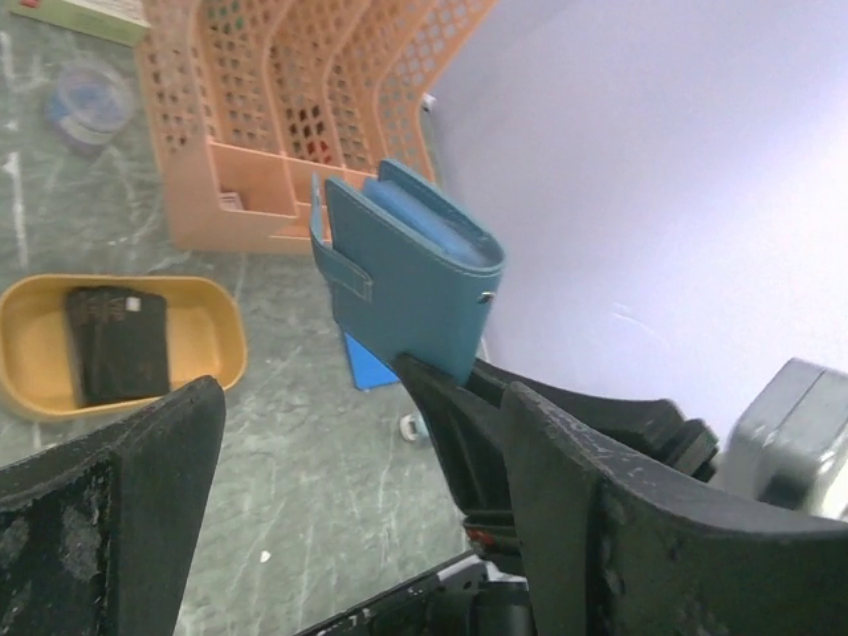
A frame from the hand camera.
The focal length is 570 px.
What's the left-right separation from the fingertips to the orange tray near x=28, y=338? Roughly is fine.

left by 0.26 metres

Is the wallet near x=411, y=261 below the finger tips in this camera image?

no

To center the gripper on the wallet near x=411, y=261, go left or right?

right

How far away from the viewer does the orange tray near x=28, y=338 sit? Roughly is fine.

0.42 metres

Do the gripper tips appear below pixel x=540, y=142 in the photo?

yes

